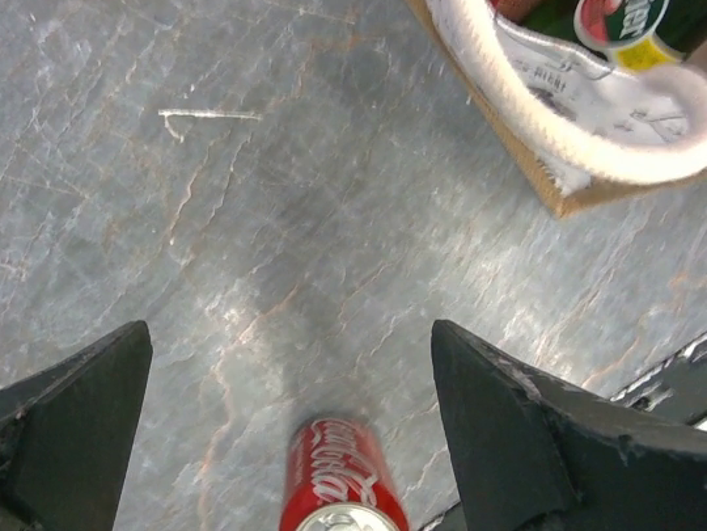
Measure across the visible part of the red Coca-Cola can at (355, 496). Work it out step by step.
Real span ≈ 5.5 cm
Edge pixels: (284, 496), (396, 496)
Span in the image = 396 - 284 = 112 px
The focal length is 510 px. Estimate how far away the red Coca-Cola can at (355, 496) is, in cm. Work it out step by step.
Distance from the camera = focal length × real span / span in the image = 510 × 5.5 / 112 = 25.0 cm
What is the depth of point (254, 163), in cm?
34.3
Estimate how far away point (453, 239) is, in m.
0.341
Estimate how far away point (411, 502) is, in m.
0.345
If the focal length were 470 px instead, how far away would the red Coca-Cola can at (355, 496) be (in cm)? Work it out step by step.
Distance from the camera = focal length × real span / span in the image = 470 × 5.5 / 112 = 23.1 cm
